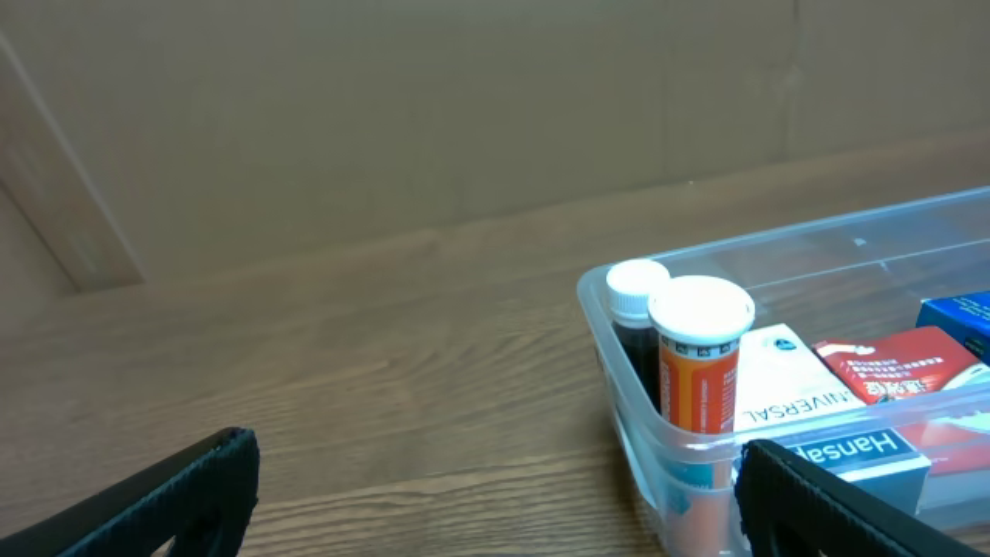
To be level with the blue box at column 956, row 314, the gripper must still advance 182mm.
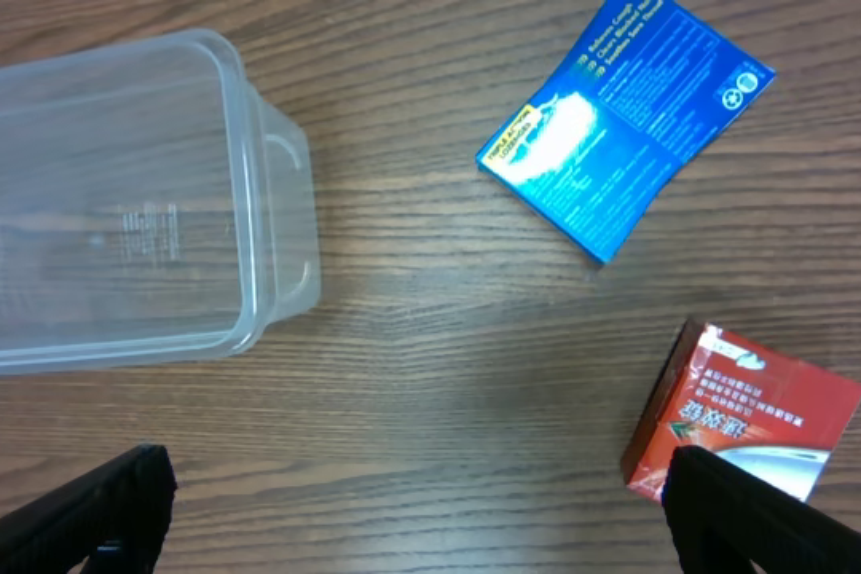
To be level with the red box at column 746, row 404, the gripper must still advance 114mm.
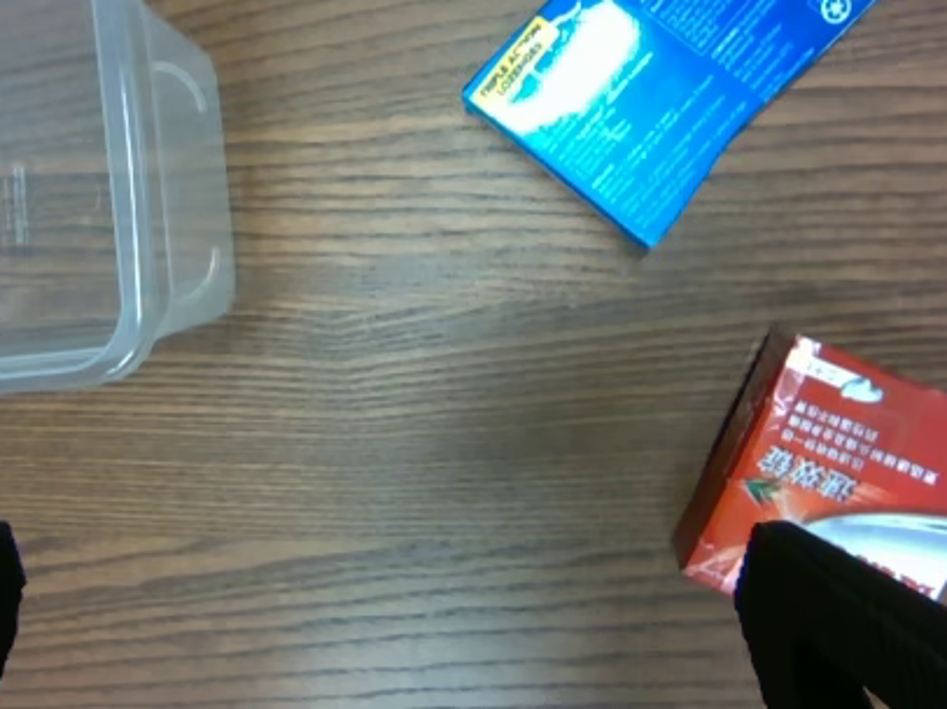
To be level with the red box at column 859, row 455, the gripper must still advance 116mm.
